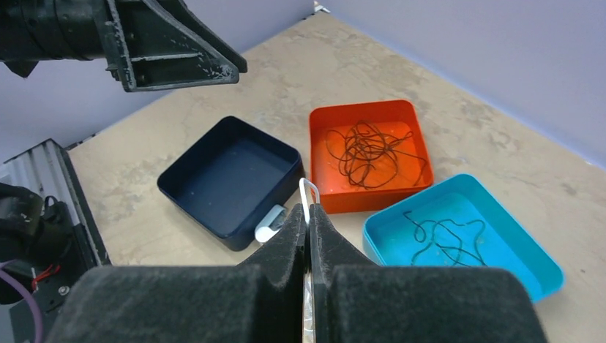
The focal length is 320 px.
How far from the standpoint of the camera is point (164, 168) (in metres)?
0.619

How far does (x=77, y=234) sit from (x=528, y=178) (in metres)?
0.763

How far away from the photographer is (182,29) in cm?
24.3

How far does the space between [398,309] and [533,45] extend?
0.614 metres

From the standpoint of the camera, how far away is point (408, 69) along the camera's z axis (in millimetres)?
682

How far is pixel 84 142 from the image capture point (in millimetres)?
697

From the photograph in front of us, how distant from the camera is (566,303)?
393 millimetres

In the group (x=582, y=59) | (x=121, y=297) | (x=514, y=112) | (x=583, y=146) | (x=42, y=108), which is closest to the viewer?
(x=121, y=297)

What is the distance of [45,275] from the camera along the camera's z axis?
506 mm

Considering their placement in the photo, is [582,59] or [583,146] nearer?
[582,59]

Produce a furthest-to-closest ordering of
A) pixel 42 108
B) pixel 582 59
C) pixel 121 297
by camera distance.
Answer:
pixel 42 108 → pixel 582 59 → pixel 121 297

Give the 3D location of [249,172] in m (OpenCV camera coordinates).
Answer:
(-0.098, 0.001, 0.584)

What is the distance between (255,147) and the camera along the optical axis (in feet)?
2.015

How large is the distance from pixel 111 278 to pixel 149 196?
61.2 cm

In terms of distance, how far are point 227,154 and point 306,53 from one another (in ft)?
1.086

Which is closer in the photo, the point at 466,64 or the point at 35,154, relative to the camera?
the point at 466,64

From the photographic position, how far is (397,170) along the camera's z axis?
534 millimetres

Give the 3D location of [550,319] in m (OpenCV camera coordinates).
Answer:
(0.313, 0.187, 0.386)

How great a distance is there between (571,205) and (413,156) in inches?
9.55

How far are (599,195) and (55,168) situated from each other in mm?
977

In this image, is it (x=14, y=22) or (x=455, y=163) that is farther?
(x=455, y=163)

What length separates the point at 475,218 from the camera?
47.2cm

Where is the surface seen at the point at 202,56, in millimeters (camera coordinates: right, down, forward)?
(-79, -90, 253)
